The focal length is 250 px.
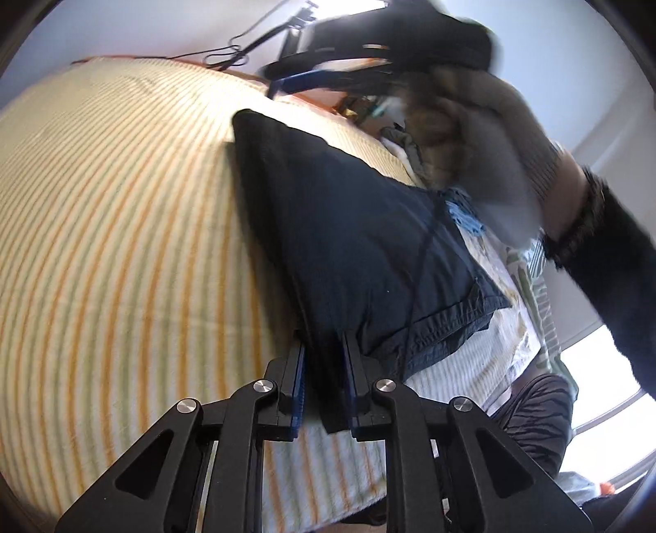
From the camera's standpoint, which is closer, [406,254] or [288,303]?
[288,303]

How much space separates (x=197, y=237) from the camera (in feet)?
0.401

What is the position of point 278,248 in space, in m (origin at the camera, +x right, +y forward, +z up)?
(-0.023, 0.128, 0.011)

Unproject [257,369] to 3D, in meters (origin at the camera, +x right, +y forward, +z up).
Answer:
(-0.029, 0.103, -0.044)

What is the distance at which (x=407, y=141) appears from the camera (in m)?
0.413

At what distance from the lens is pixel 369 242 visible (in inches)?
6.24

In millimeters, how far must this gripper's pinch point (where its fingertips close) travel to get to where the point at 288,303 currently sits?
25

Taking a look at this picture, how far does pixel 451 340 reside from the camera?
166 mm

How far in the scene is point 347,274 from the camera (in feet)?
0.449

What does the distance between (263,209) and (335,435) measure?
127mm

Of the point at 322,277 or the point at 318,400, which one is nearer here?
the point at 318,400

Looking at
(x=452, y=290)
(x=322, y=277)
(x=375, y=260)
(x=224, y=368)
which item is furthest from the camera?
(x=452, y=290)

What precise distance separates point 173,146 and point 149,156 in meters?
0.023

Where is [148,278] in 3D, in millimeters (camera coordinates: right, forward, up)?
(-80, 95, -4)

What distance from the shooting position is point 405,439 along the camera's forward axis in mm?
52

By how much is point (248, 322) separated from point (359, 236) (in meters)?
0.085

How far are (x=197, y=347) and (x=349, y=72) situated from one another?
0.161 metres

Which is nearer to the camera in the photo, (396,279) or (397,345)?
(397,345)

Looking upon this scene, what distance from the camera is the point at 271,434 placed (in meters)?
0.064

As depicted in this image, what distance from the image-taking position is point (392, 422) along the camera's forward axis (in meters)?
0.062

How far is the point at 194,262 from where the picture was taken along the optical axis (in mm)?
114

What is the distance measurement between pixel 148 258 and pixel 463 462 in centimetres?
14.3

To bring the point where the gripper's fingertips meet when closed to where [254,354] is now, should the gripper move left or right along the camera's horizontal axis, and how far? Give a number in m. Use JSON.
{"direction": "left", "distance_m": 0.031}

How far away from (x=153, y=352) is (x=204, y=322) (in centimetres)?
2.8

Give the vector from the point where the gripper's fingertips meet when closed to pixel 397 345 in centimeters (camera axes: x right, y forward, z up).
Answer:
(4.2, 0.4, -0.8)

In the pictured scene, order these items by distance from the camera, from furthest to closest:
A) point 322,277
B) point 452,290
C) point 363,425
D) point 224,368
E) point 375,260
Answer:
1. point 452,290
2. point 375,260
3. point 322,277
4. point 224,368
5. point 363,425

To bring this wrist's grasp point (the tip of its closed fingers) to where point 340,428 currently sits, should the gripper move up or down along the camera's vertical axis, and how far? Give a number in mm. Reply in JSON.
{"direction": "down", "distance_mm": 39}
